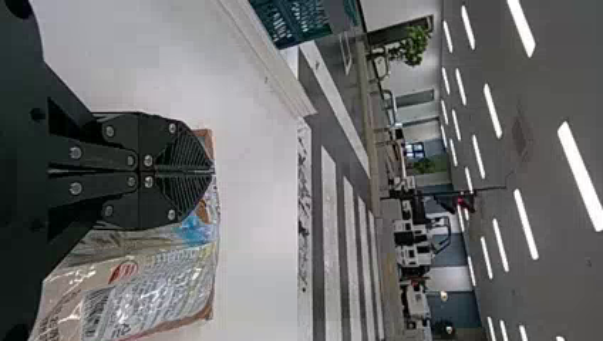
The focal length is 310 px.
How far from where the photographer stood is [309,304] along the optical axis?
2.493 m

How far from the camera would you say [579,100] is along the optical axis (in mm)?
3292

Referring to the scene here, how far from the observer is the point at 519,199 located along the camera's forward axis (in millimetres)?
5578

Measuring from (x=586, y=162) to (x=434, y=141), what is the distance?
9.556m

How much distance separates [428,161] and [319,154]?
10468mm

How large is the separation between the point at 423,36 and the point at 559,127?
17.830ft

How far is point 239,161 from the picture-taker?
1.323 ft

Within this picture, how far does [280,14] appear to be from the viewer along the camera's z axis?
0.462 m

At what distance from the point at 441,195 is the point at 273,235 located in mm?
6343

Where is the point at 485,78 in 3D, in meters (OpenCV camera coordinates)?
(3.855, -1.947, 6.596)

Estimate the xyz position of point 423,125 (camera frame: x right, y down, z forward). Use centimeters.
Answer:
(463.1, -172.7, 1223.6)

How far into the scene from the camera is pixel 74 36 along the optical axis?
0.718 ft

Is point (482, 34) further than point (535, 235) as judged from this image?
Yes

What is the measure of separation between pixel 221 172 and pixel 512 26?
6030mm

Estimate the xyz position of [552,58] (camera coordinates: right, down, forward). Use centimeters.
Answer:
(299.8, -134.6, 373.0)

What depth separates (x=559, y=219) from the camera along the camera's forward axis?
13.670 ft

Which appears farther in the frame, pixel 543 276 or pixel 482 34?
pixel 482 34

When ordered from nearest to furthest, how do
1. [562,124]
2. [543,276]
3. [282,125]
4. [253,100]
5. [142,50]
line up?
[142,50]
[253,100]
[282,125]
[562,124]
[543,276]

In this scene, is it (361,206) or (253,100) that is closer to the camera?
(253,100)

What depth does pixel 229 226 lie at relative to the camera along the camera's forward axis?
0.360 m

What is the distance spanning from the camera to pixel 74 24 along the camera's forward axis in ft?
0.722

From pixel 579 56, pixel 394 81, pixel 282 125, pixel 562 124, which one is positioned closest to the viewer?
pixel 282 125

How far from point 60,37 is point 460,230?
1489.0cm
